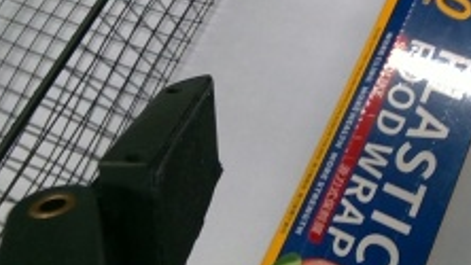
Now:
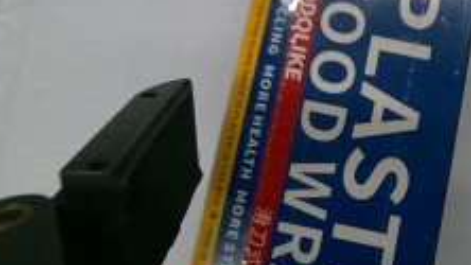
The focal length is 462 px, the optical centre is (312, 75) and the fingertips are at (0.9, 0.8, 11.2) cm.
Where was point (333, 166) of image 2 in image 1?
[391, 149]
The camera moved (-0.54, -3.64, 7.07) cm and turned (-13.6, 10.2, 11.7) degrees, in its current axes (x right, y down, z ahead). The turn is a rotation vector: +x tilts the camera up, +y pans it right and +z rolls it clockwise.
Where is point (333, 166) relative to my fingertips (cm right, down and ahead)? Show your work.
Match in image 1: (391, 149)
Lens distortion: small
With the camera's turn undone = (391, 149) rotated by (13.6, -10.2, -11.7) degrees = (310, 30)
Shift in y = 30 − 166 = -136 px
Pixels from centre = 30 − 75 = -45 px
Depth = (focal length × move down − pixels from centre × move ahead) ÷ shift = (462 × (-3.64) − (-45) × 7.07) ÷ (-136) = (-1681.68 − (-318.15)) ÷ (-136) = -1363.53 ÷ (-136) = 10.0 cm
Right of the camera = (x − centre x) × depth ÷ focal length = (333 − 312) × 10.0 ÷ 462 = 0.5 cm
Down from the camera = (y − centre y) × depth ÷ focal length = (166 − 75) × 10.0 ÷ 462 = 2.0 cm
Offset = (right, down, depth) − fingertips = (0.5, 2.0, 10.0) − (0.9, 0.8, 11.2) = (-0.4, 1.2, -1.2) cm
Is that point where the fingertips would close? yes
